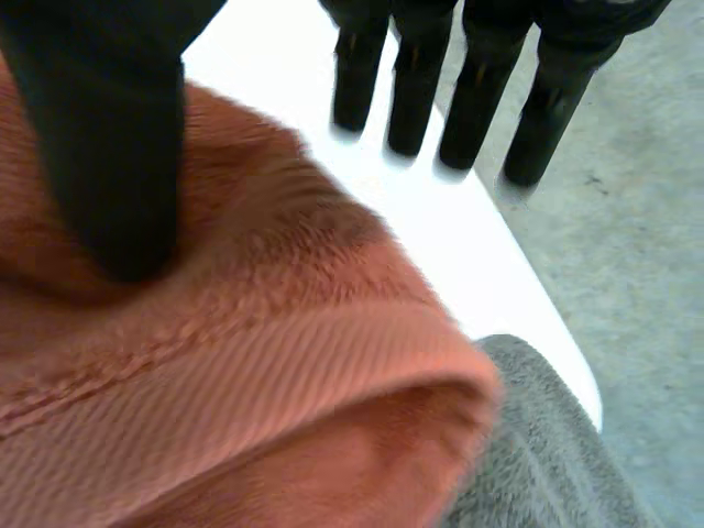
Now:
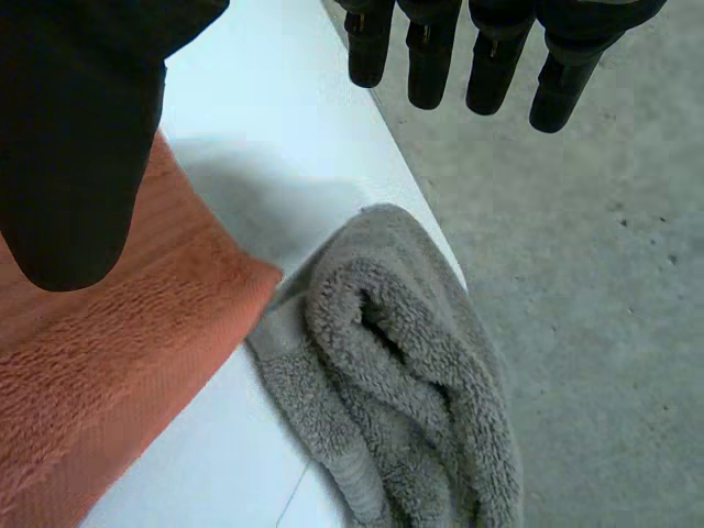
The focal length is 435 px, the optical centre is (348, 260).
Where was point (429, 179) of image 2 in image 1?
[551, 271]
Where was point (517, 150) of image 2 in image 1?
[661, 242]
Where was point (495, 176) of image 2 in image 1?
[633, 270]
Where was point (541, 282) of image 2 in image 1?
[701, 394]
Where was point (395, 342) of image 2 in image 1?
out of view
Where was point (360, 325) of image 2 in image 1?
out of view
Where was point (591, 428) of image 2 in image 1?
out of view
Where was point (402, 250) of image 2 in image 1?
[532, 431]
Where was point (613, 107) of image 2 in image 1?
out of view
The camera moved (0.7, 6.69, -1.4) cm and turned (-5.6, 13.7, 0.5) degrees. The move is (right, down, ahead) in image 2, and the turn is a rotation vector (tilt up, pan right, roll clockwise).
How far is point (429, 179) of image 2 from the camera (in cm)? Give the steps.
Match in image 1: (551, 271)
Lens distortion: small
Without the rotation = (551, 271) rotated by (5.6, -13.7, -0.5) degrees = (435, 228)
Disparity in y = 228 − 179 = 49 px
Pixels from centre = 228 − 260 = -32 px
Depth = (focal length × move down − pixels from centre × move ahead) / disparity = (435 × 6.69 − (-32) × (-1.4)) / 49 = (2910.15 − 44.8) / 49 = 2865.35 / 49 = 58.5 cm
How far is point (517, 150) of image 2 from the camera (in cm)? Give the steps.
Match in image 1: (661, 242)
Lens distortion: small
Without the rotation = (661, 242) rotated by (5.6, -13.7, -0.5) degrees = (526, 202)
Disparity in y = 202 − 150 = 52 px
Pixels from centre = 202 − 260 = -58 px
Depth = (focal length × move down − pixels from centre × move ahead) / disparity = (435 × 6.69 − (-58) × (-1.4)) / 52 = (2910.15 − 81.2) / 52 = 2828.95 / 52 = 54.4 cm
